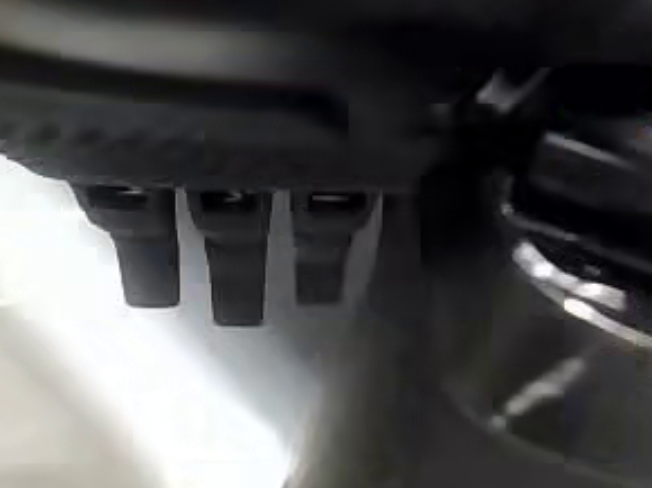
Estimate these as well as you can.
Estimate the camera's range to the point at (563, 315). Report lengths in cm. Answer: Around 6.1 centimetres.
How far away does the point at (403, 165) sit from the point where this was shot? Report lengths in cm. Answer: Around 7.3 centimetres.
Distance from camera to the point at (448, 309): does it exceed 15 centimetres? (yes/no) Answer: No.
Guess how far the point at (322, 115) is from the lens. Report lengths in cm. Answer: Around 6.2 centimetres.
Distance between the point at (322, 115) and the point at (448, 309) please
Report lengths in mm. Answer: Around 23 millimetres.
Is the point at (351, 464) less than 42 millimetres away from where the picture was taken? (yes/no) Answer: No.
